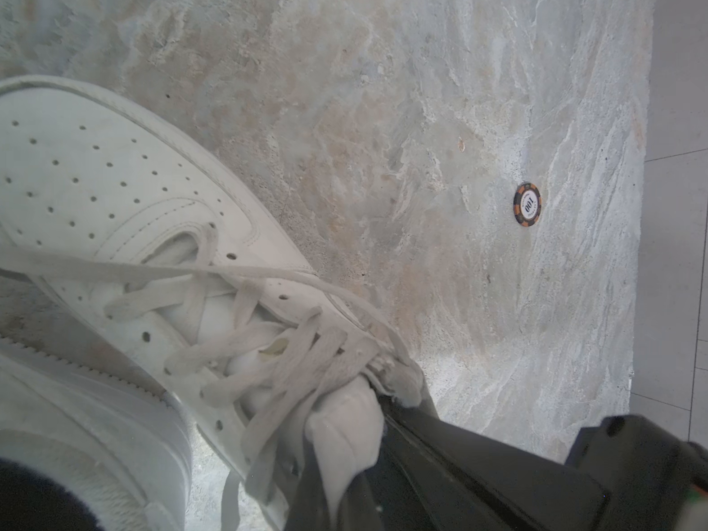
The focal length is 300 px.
Q: What's the spatial distance between the spot at pixel column 661, row 49 and the spot at pixel column 513, row 263 in inches?
A: 15 inches.
Q: Depth order question: does the spot at pixel column 280, row 172 come after the spot at pixel column 661, row 49 going away from the camera? (yes/no)
A: No.
Q: Say the depth of the spot at pixel column 611, row 86. In inches, please.
A: 15 inches.
Q: What is the direct line distance between the spot at pixel column 280, row 172 and the spot at pixel column 423, row 142 in inches?
A: 5 inches.
Q: how far away is the spot at pixel column 513, row 263 from the camera in this shot
In inches, please.
A: 12 inches.
